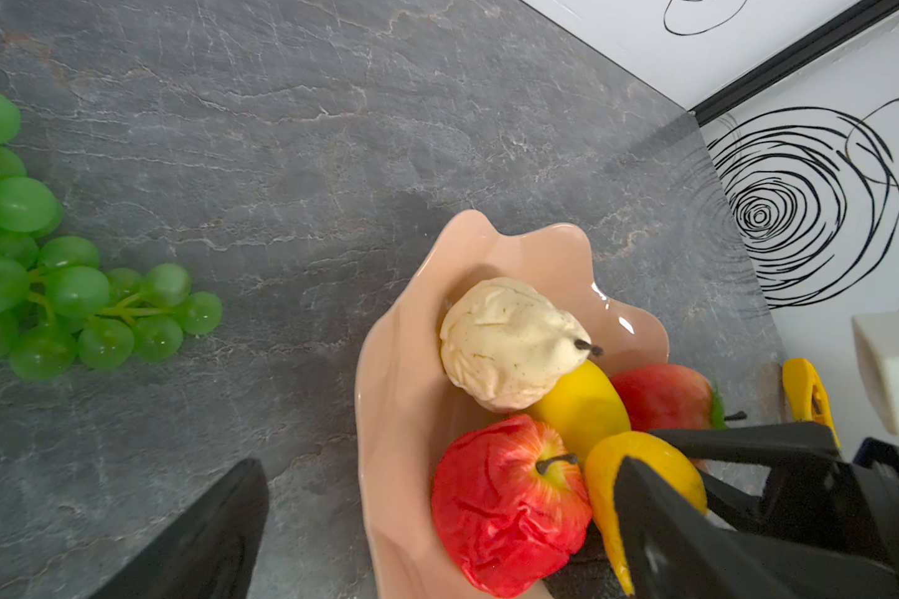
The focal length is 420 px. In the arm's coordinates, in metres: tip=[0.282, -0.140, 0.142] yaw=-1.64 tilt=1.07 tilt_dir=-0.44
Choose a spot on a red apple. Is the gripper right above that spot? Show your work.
Red apple: pixel (511, 514)
Where the gripper would land: (275, 480)
Error right in the image ≈ 0.085 m
Error up in the image ≈ -0.012 m
Image right, in the arm's axes = (cos(yaw), sin(yaw)) = (cos(-1.64), sin(-1.64)) = (-0.069, -0.998)
Image up, in the arm's axes = (-sin(yaw), cos(yaw)) = (0.998, -0.069)
Move = error right * image right + error up * image up = 0.085 * (-0.069, -0.998) + (-0.012) * (0.998, -0.069) = (-0.018, -0.084) m
New position = tip + move = (0.282, -0.140) + (-0.018, -0.084) = (0.264, -0.224) m
Length of the move = sqrt((-0.018)^2 + (-0.084)^2) = 0.086 m
Lined up (within 0.02 m)? 0.086 >= 0.02, so no
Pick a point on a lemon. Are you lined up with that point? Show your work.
Lemon: pixel (598, 482)
Where the gripper would land: (275, 480)
Error right in the image ≈ 0.127 m
Error up in the image ≈ -0.002 m
Image right, in the arm's axes = (cos(yaw), sin(yaw)) = (cos(-1.64), sin(-1.64)) = (-0.069, -0.998)
Image up, in the arm's axes = (-sin(yaw), cos(yaw)) = (0.998, -0.069)
Move = error right * image right + error up * image up = 0.127 * (-0.069, -0.998) + (-0.002) * (0.998, -0.069) = (-0.011, -0.127) m
New position = tip + move = (0.282, -0.140) + (-0.011, -0.127) = (0.271, -0.267) m
Length of the move = sqrt((-0.011)^2 + (-0.127)^2) = 0.127 m
Lined up (within 0.02 m)? 0.127 >= 0.02, so no
